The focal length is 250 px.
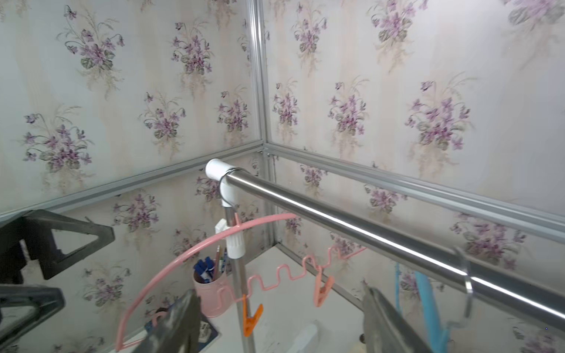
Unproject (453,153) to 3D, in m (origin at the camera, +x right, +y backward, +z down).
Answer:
(0.343, -0.503, -0.043)

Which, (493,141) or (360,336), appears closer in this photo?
(493,141)

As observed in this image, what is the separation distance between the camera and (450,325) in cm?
58.6

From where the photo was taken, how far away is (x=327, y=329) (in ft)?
2.258

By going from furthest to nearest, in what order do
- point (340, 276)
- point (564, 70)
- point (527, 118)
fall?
point (340, 276) > point (527, 118) > point (564, 70)

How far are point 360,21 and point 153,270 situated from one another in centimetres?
85.4

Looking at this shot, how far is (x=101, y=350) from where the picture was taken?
2.368ft

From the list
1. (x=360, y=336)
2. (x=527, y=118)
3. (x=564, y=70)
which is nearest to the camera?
(x=564, y=70)

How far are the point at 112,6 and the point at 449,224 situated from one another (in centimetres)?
88.4

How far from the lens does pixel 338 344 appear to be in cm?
65.2

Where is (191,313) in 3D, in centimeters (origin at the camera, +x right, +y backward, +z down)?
(-3.1, -8.8, 4.4)

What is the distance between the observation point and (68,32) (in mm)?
511

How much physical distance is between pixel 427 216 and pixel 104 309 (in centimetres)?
87.5

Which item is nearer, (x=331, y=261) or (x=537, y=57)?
(x=537, y=57)

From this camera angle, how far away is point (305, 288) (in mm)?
815

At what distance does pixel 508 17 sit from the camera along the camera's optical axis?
38.5 centimetres

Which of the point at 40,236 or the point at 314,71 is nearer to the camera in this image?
the point at 40,236

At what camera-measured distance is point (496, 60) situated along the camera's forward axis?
413mm

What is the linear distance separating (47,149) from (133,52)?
11.12 inches

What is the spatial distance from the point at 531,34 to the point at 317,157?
1.537 ft

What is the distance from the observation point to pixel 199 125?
753mm

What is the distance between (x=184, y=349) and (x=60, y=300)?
0.505ft

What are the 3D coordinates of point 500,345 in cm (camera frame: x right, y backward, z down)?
(45.2, -54.4, 32.6)
